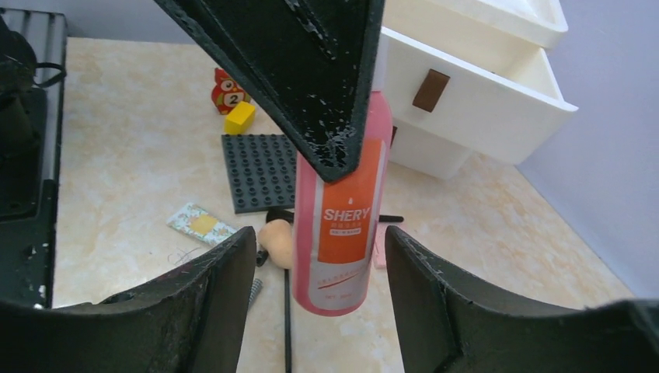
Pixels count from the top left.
To crop this photo so the yellow brick near (238, 120) is cut out but the pink spray bottle near (337, 206) stays in, which side should be trimmed: right or left? Answer: left
If a photographer sorted just the pink spray bottle near (337, 206) and the yellow brick near (238, 120) into near and far layers, would the yellow brick near (238, 120) go in the background or the foreground? Answer: the background
If this photo were rotated a quarter turn clockwise, would the yellow brick near (238, 120) end up below or above the pink spray bottle near (337, 206)? Answer: above
If the hand sits mid-frame, which side of it, right or left, has less room to spare because of the drawer near (502, 109)? Answer: right
